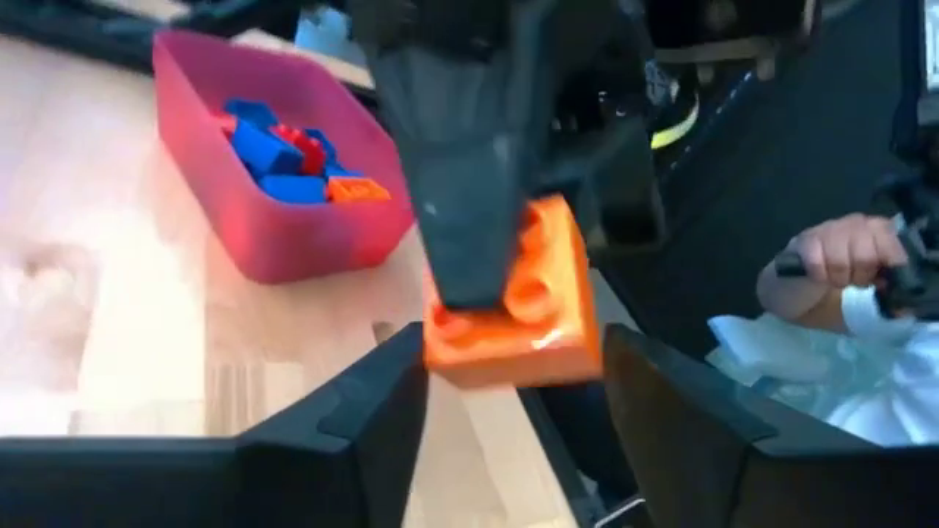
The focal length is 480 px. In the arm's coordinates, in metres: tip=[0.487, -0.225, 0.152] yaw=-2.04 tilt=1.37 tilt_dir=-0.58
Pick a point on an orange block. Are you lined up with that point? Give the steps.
Orange block: at (523, 345)
Where the gripper would land, going straight down: (517, 352)
Error right in the picture ≈ -0.009 m
Error up in the picture ≈ -0.017 m
Picture right, in the arm's axes = (cos(yaw), sin(yaw)) = (cos(-2.04), sin(-2.04)) = (-0.452, -0.892)
Picture up, in the arm's axes = (-sin(yaw), cos(yaw)) = (0.892, -0.452)
Move = error right × picture right + error up × picture up = -0.009 × (-0.452, -0.892) + (-0.017) × (0.892, -0.452) = (-0.011, 0.016) m
Goal = tip + move = (0.487, -0.225) + (-0.011, 0.016) = (0.476, -0.209) m
Length of the move = √((-0.011)² + 0.016²) = 0.019 m
Lined up (within 0.02 m)? 0.019 < 0.02, so yes
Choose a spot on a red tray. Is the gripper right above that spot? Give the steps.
Red tray: at (291, 242)
Where the gripper would land, going straight down: (517, 352)
Error right in the picture ≈ -0.075 m
Error up in the picture ≈ 0.156 m
Picture right, in the arm's axes = (cos(yaw), sin(yaw)) = (cos(-2.04), sin(-2.04)) = (-0.452, -0.892)
Picture up, in the arm's axes = (-sin(yaw), cos(yaw)) = (0.892, -0.452)
Move = error right × picture right + error up × picture up = -0.075 × (-0.452, -0.892) + 0.156 × (0.892, -0.452) = (0.173, -0.004) m
Goal = tip + move = (0.487, -0.225) + (0.173, -0.004) = (0.660, -0.229) m
Length of the move = √(0.173² + (-0.004)²) = 0.173 m
Lined up (within 0.02 m)? 0.173 ≥ 0.02, so no
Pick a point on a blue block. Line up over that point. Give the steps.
Blue block: at (295, 189)
Where the gripper would land, going straight down: (517, 352)
Error right in the picture ≈ -0.083 m
Error up in the picture ≈ 0.161 m
Picture right, in the arm's axes = (cos(yaw), sin(yaw)) = (cos(-2.04), sin(-2.04)) = (-0.452, -0.892)
Picture up, in the arm's axes = (-sin(yaw), cos(yaw)) = (0.892, -0.452)
Move = error right × picture right + error up × picture up = -0.083 × (-0.452, -0.892) + 0.161 × (0.892, -0.452) = (0.181, 0.001) m
Goal = tip + move = (0.487, -0.225) + (0.181, 0.001) = (0.668, -0.224) m
Length of the move = √(0.181² + 0.001²) = 0.181 m
Lined up before the move (within 0.02 m)? 0.181 ≥ 0.02, so no
